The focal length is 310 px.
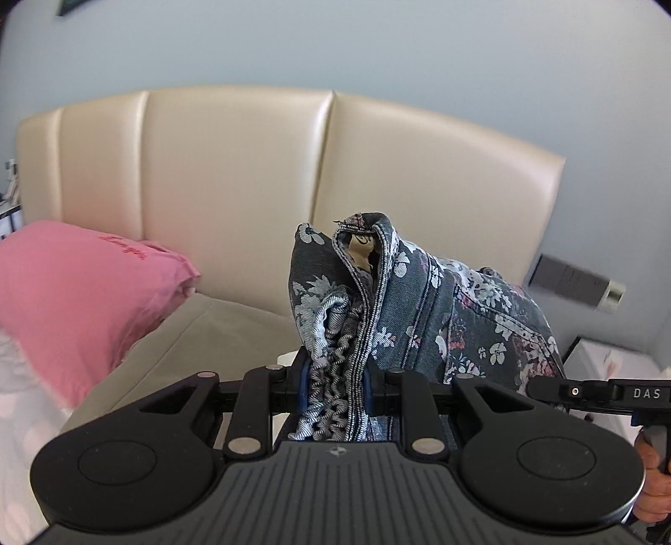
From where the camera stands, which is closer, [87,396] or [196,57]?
[87,396]

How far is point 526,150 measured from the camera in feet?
1.629

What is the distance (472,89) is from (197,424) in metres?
0.700

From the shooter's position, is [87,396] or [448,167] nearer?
[87,396]

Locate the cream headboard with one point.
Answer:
[234, 175]

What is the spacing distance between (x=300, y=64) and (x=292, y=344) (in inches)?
22.88

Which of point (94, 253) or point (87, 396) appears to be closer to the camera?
point (87, 396)

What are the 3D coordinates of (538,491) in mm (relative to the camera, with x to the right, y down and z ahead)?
(38, 41, 39)

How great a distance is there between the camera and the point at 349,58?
20.77 inches

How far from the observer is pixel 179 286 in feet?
1.997

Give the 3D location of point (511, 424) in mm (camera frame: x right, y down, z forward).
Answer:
(41, 35, 60)

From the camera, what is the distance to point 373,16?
1.548ft

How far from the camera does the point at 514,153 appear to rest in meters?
0.501

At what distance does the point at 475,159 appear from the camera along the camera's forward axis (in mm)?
519

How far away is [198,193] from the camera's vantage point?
24.49 inches

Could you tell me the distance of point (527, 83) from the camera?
487 millimetres

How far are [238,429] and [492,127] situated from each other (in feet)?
2.282

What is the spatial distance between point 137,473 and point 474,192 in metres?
0.623
